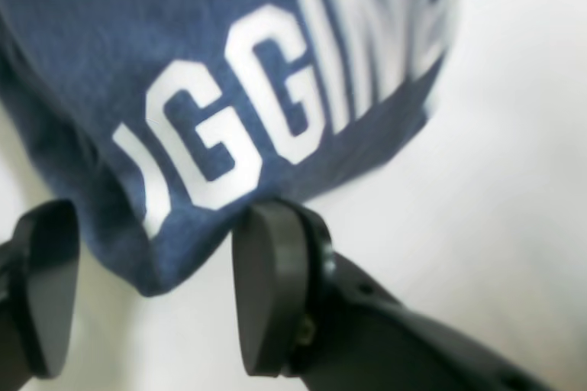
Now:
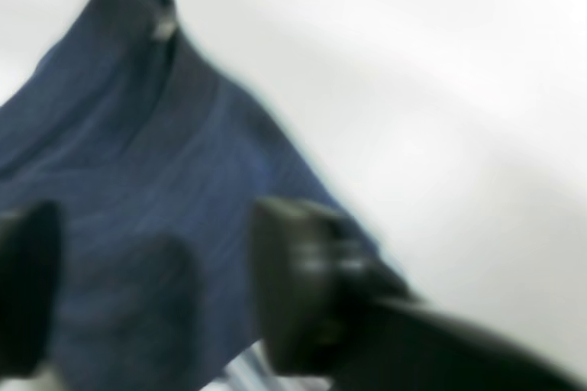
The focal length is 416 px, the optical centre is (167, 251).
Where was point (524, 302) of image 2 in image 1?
[575, 50]
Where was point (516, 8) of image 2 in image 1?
out of view
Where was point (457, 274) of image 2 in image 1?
[507, 18]
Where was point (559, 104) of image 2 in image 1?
out of view
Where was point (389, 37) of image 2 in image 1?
out of view
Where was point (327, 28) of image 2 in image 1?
out of view
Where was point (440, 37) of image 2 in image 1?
out of view
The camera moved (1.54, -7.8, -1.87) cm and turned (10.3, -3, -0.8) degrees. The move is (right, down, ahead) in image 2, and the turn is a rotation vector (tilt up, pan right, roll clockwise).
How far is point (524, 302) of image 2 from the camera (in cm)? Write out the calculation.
In image 1: (575, 50)
Lens distortion: too large to triangulate
Depth by eye ≈ 20.0 cm
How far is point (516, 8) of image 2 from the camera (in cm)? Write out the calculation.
In image 1: out of view, so can't triangulate
Depth by eye ≈ 21.6 cm
